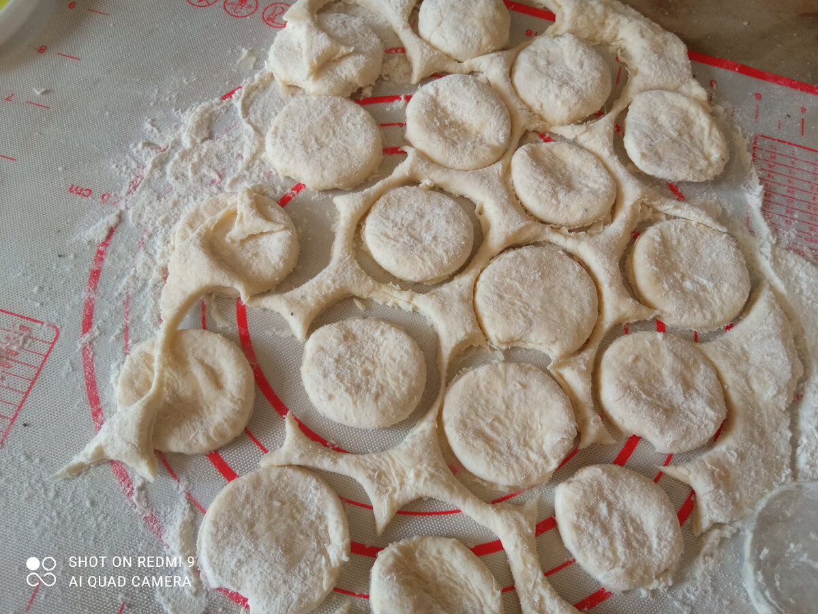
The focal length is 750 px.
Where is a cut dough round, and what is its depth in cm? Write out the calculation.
Position in the image: (192, 391)
Opposite edges: (125, 365), (251, 414)
Span in pixels = sqrt((251 - 125)^2 + (414 - 365)^2) = 135 px
True span ≈ 6.6 cm
Distance = focal length * true span / span in pixels = 750 * 6.6 / 135 = 36.7 cm
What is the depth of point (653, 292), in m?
0.404
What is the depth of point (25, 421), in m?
0.367
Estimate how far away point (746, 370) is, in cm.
40.0
